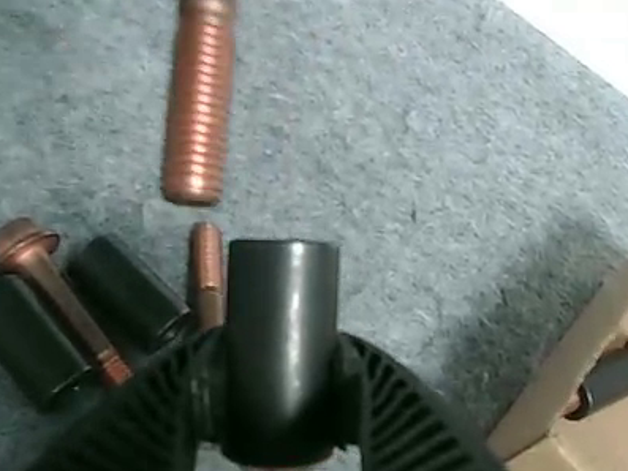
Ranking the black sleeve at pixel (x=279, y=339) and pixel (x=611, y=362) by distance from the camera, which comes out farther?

That would be pixel (x=611, y=362).

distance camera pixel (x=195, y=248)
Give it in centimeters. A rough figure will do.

22cm from the camera.

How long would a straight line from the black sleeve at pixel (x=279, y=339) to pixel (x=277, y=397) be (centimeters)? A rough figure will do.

1cm or so.

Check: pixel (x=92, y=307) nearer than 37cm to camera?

yes

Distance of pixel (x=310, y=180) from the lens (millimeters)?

Looks like 270mm.

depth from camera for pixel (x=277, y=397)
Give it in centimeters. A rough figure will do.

Its depth is about 12cm.

